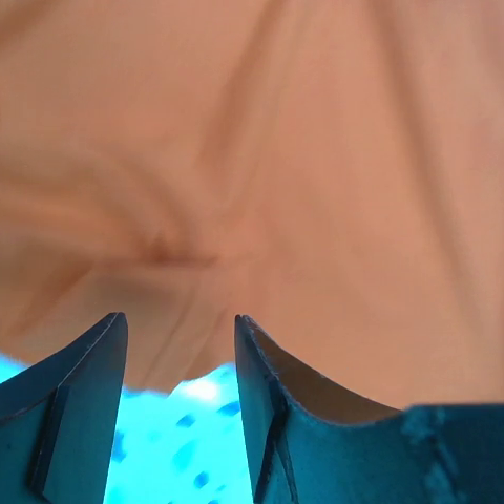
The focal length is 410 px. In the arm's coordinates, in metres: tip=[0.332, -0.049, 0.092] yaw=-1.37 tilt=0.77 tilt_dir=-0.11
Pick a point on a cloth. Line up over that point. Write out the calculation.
Cloth: at (308, 167)
Spot straight below the gripper: (142, 282)
Offset right in the image ~ 0.101 m
Offset up in the image ~ 0.066 m
Image right, in the arm's axes = (cos(yaw), sin(yaw)) = (cos(-1.37), sin(-1.37)) = (0.199, -0.980)
Image up, in the arm's axes = (-sin(yaw), cos(yaw)) = (0.980, 0.199)
Move = offset right * image right + offset up * image up = 0.101 * (0.199, -0.980) + 0.066 * (0.980, 0.199) = (0.085, -0.086) m
New position = tip + move = (0.332, -0.049) + (0.085, -0.086) = (0.417, -0.135) m
Distance to move = sqrt(0.085**2 + (-0.086)**2) = 0.121 m
Lined up to begin with (within 0.02 m)? 0.121 >= 0.02, so no
